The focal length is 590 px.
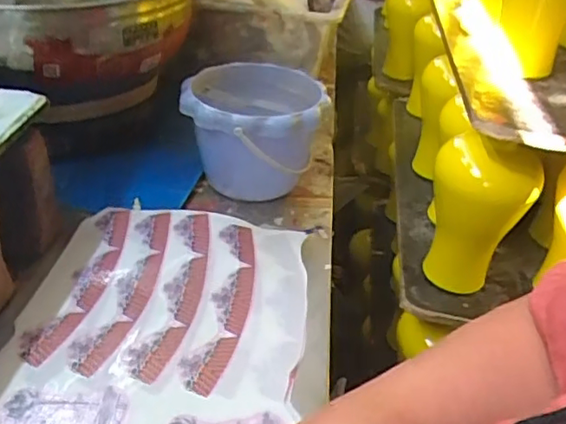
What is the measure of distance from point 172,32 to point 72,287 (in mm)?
308

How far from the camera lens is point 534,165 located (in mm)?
589

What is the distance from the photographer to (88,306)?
499mm

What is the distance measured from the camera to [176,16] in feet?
2.054

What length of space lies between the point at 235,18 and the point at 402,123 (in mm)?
444

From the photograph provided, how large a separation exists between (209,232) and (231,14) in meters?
0.415

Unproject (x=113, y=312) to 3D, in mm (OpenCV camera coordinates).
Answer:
(-144, 86, 495)

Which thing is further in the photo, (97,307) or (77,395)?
(97,307)

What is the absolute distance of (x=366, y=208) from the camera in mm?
1388

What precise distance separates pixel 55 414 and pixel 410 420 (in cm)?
24.9

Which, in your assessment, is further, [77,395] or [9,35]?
[9,35]

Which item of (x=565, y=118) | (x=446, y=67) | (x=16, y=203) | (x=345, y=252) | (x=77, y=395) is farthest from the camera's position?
(x=345, y=252)

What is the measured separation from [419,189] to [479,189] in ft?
0.924

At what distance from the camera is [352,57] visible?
274.8cm

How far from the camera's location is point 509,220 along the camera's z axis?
1.996 ft

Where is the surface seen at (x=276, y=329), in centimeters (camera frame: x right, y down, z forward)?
(-0.5, 10.0, 50.3)

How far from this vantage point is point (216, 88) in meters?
0.698

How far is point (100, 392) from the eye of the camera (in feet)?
1.393

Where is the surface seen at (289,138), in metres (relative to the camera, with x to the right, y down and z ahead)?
(0.006, -0.075, 0.599)

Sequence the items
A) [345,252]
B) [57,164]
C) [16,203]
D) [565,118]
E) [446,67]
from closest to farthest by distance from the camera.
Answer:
[16,203] < [565,118] < [57,164] < [446,67] < [345,252]

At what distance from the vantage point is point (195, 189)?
67.8 centimetres

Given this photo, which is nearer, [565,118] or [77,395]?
[77,395]

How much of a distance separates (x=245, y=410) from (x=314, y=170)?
0.407m
